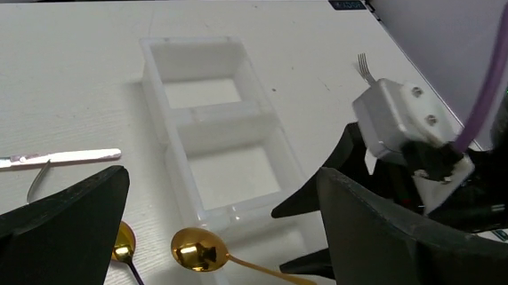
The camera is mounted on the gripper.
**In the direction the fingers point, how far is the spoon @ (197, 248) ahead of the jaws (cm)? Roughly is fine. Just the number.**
4

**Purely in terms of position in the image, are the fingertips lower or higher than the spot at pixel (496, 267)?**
higher

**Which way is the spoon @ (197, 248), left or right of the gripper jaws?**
left

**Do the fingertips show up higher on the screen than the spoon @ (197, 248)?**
yes

